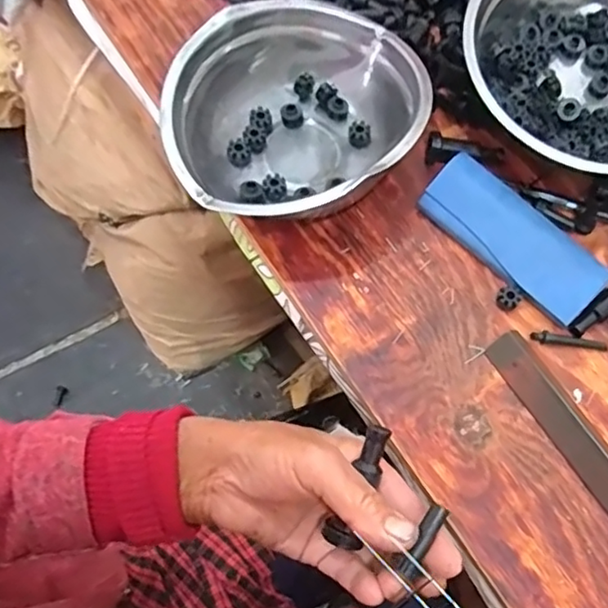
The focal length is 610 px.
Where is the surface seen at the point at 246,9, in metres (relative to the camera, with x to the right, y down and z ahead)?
(-0.040, -0.225, 0.540)

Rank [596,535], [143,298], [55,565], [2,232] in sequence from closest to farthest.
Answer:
[596,535] → [55,565] → [143,298] → [2,232]

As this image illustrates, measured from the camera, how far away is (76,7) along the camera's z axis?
67.7cm

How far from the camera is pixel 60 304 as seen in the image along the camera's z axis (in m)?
1.376

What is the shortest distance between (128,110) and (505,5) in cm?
51.7

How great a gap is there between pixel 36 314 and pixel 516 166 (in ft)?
3.728

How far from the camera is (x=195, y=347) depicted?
1236 millimetres

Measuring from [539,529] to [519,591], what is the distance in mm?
47

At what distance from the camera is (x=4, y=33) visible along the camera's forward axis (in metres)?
1.364

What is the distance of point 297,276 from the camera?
501 mm

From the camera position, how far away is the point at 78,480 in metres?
0.330

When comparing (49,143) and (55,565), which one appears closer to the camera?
(55,565)

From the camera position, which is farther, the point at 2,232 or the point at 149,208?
the point at 2,232

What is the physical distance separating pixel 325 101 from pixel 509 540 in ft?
1.329

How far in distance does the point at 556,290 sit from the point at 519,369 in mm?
72

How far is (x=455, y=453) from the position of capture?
1.404ft

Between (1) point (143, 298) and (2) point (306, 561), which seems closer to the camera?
(2) point (306, 561)

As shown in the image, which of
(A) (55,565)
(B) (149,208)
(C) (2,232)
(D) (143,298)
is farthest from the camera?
(C) (2,232)

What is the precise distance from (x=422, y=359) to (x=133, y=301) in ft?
2.719

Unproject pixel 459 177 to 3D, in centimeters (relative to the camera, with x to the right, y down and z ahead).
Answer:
(12.9, -9.8, 50.7)

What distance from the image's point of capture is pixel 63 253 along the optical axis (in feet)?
4.625

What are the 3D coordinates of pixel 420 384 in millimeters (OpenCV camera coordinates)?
(91, 64, 455)

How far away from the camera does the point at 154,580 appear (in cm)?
52.1
